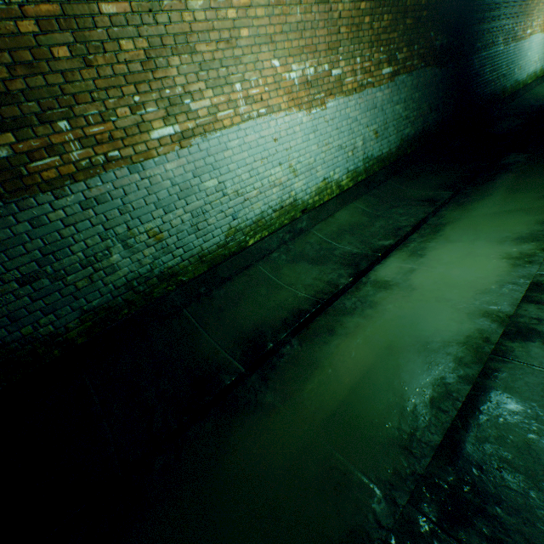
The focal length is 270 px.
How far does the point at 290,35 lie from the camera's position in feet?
13.1

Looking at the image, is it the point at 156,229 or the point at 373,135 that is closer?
the point at 156,229

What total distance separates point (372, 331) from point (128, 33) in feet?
13.0

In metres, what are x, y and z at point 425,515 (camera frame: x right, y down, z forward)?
(0.78, 1.24, 1.39)

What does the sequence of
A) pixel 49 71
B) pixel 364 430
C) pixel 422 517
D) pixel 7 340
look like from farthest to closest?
1. pixel 7 340
2. pixel 49 71
3. pixel 364 430
4. pixel 422 517

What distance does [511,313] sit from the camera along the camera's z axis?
246 cm

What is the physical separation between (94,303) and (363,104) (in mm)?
5766

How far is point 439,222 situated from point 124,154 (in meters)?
4.67

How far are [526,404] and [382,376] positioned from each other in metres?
0.90

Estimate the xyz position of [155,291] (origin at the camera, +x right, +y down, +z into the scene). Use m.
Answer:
(-1.51, 0.25, 3.54)

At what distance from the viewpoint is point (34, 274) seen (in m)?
2.78

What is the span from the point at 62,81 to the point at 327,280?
3.56 m

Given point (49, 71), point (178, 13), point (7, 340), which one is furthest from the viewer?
point (178, 13)

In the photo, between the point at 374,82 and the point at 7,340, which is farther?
the point at 374,82

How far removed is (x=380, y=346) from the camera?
8.55 ft

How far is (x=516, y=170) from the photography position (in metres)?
5.38

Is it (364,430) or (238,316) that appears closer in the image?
(364,430)

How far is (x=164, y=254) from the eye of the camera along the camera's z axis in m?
3.53

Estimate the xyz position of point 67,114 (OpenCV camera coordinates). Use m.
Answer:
(-2.03, -1.56, 2.70)

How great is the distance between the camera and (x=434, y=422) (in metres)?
1.87

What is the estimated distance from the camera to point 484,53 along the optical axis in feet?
27.3

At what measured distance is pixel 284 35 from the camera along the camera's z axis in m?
3.94

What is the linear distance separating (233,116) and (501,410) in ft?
13.6
